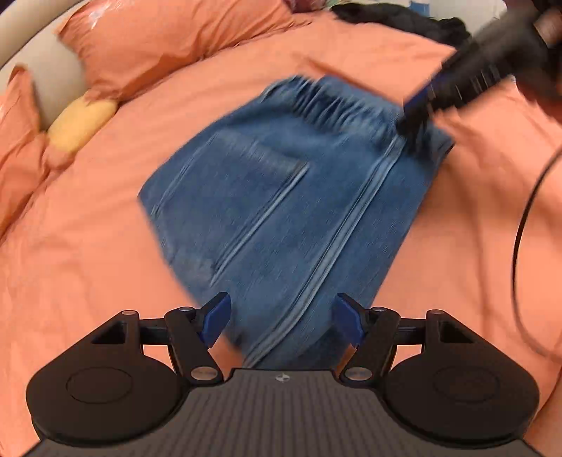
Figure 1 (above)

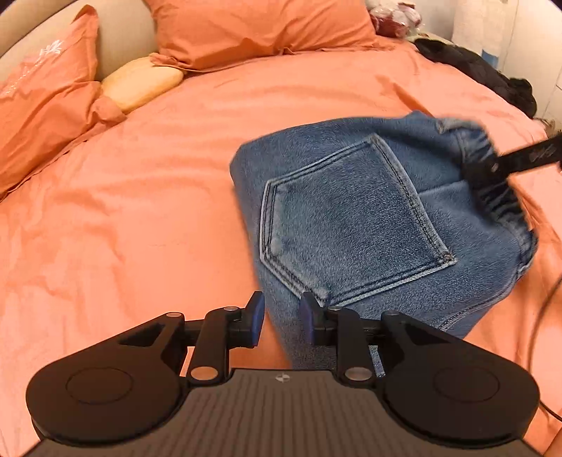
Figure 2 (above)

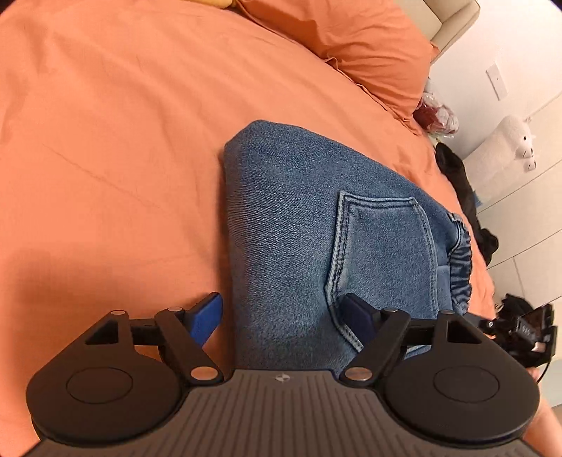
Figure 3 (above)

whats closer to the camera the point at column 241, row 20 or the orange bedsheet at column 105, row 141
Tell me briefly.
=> The orange bedsheet at column 105, row 141, I think.
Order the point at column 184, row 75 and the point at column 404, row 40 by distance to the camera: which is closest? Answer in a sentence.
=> Pretty sure it's the point at column 184, row 75.
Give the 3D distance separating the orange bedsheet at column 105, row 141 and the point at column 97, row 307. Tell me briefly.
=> Straight line: 9.8 cm.
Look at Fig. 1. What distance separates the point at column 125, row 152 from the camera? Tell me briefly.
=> Estimated at 39.8 cm.
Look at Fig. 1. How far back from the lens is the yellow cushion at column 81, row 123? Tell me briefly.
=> Depth: 47.4 cm.
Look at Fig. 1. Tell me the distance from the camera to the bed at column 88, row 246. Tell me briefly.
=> Close to 29.7 cm.
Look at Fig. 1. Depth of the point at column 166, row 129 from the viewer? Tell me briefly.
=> About 40.2 cm from the camera.
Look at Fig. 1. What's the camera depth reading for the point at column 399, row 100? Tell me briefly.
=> Estimated at 33.2 cm.
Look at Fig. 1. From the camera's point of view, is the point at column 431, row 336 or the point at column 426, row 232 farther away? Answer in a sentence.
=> It would be the point at column 426, row 232.
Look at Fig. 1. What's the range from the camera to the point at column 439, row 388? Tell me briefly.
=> Depth: 4.7 cm.
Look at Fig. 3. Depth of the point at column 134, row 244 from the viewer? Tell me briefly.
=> Around 11.6 cm.
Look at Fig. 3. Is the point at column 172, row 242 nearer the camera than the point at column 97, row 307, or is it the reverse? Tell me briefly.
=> Should be the point at column 97, row 307.
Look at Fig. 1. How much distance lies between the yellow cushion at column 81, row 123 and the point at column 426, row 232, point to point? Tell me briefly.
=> approx 75.3 cm
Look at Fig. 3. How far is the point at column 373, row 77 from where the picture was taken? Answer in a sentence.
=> That's 57.3 cm.
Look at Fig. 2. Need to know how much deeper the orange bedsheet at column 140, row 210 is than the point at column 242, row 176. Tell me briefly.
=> Around 6.7 cm deeper.
